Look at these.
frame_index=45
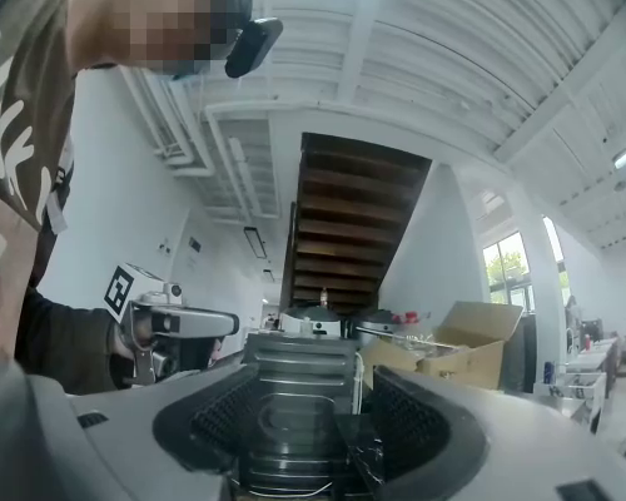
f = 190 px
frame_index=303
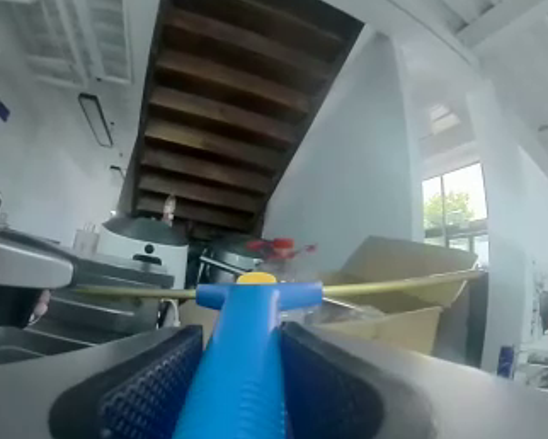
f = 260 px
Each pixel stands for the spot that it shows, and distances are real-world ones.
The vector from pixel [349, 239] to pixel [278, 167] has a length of 100cm.
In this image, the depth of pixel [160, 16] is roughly 117cm.
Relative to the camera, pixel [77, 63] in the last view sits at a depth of 154cm.
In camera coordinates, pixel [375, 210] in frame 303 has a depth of 137cm.
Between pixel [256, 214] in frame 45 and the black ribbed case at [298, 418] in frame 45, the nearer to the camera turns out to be the black ribbed case at [298, 418] in frame 45.
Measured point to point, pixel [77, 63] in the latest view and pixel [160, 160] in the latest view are 114cm apart.
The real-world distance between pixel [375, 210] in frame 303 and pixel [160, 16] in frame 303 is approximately 170cm.
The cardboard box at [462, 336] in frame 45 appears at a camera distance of 98cm.
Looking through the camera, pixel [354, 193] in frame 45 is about 197cm away.
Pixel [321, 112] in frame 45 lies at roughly 129cm from the camera.
